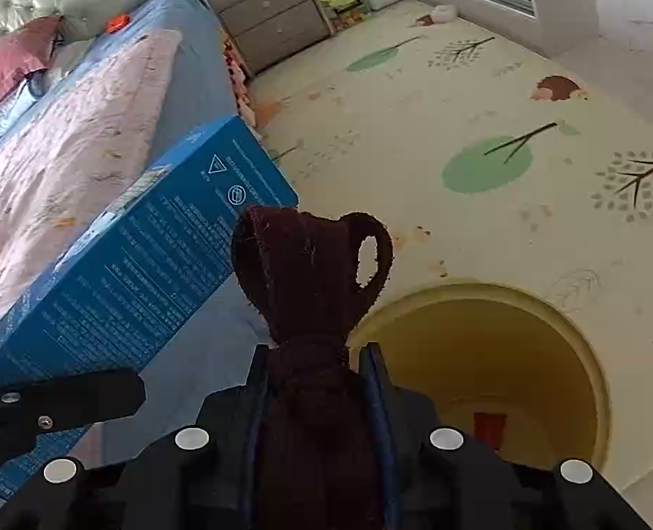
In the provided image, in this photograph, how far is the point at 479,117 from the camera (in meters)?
0.98

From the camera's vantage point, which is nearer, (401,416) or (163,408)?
(401,416)

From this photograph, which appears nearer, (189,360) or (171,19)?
(189,360)

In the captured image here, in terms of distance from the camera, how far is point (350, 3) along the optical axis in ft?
5.65

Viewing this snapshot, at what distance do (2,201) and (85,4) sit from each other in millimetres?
1698

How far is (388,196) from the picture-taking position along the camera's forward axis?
946 mm

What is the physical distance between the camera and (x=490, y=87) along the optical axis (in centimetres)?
104.4

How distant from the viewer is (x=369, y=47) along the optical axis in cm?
150.2

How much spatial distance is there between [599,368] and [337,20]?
187.8cm

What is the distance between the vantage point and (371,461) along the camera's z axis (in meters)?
0.09

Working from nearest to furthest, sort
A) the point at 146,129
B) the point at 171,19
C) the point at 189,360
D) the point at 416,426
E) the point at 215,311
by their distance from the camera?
1. the point at 416,426
2. the point at 189,360
3. the point at 215,311
4. the point at 146,129
5. the point at 171,19

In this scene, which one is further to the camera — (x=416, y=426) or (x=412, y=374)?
(x=412, y=374)

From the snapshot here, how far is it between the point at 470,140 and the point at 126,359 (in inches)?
37.68

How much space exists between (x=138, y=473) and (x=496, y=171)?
0.91m

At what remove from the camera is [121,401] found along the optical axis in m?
0.13

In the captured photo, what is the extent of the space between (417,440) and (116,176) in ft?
1.23

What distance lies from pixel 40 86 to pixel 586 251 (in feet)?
6.14

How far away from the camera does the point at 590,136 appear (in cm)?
80.0

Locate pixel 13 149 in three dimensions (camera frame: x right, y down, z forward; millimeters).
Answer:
(-624, -226, 685)

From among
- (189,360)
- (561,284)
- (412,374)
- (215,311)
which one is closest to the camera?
(189,360)

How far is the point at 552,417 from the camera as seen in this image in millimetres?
446

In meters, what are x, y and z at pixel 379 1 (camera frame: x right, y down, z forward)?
(0.255, -1.212, 1.739)

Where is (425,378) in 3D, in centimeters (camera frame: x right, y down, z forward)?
(12.7, 14.6, 53.7)
